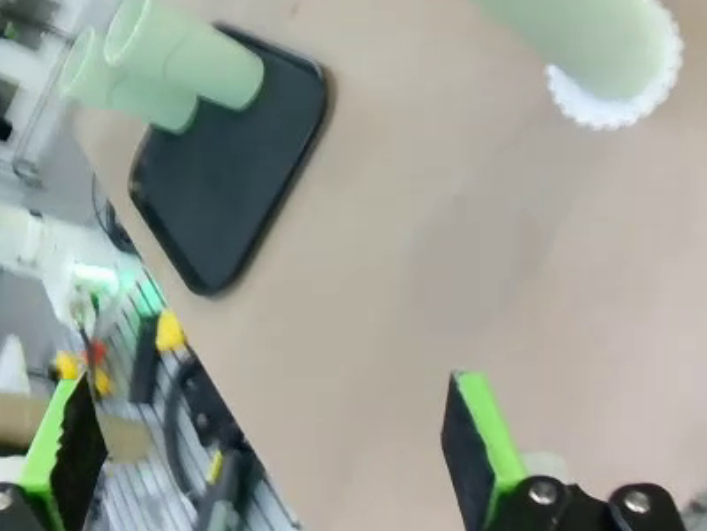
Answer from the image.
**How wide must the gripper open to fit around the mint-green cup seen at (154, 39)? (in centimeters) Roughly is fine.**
Just about 7 centimeters.

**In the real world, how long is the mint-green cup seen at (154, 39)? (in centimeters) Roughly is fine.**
18 centimeters, roughly.

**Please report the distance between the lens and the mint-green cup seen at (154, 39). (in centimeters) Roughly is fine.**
That's 61 centimeters.

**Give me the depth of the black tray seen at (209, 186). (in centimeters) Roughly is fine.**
Around 71 centimeters.

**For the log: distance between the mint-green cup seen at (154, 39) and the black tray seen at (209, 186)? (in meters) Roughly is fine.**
About 0.18 meters apart.

